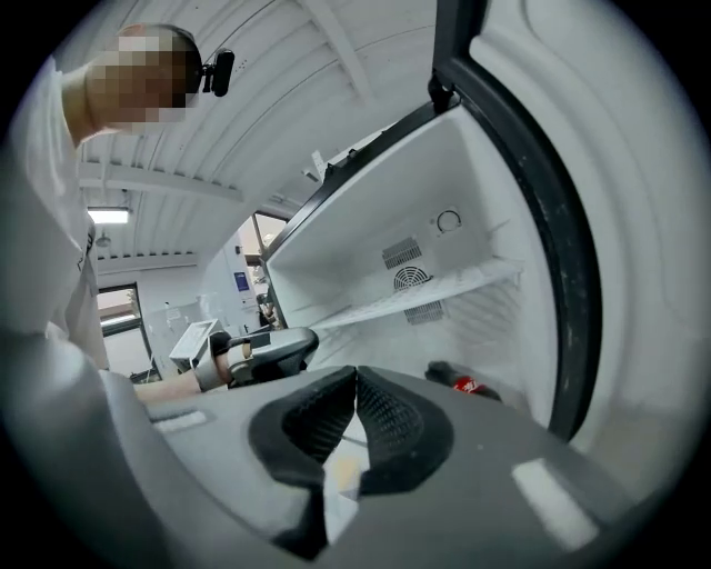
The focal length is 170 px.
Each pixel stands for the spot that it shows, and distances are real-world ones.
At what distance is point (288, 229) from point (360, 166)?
0.493 feet

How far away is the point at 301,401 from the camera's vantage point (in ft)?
0.201

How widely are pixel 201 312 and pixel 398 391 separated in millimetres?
3774

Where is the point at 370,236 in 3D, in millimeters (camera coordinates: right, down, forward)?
(33, -102, 374)

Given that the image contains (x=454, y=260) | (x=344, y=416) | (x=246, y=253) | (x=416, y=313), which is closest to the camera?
(x=344, y=416)

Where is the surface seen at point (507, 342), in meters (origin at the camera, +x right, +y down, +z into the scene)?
(0.309, 0.127, 0.262)

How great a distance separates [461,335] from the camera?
1.047 feet

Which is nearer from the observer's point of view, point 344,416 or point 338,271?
point 344,416

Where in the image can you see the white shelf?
(434,295)

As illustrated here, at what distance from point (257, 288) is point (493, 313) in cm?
456.4

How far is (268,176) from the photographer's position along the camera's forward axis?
178.5 cm

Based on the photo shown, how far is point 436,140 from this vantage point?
128 millimetres

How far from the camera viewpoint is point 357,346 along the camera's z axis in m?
0.422

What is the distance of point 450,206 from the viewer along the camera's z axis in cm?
28.9

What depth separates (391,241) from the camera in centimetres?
37.6

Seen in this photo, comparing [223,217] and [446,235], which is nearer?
[446,235]

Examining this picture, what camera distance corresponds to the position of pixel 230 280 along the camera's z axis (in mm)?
3199

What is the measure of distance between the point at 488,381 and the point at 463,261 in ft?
0.915
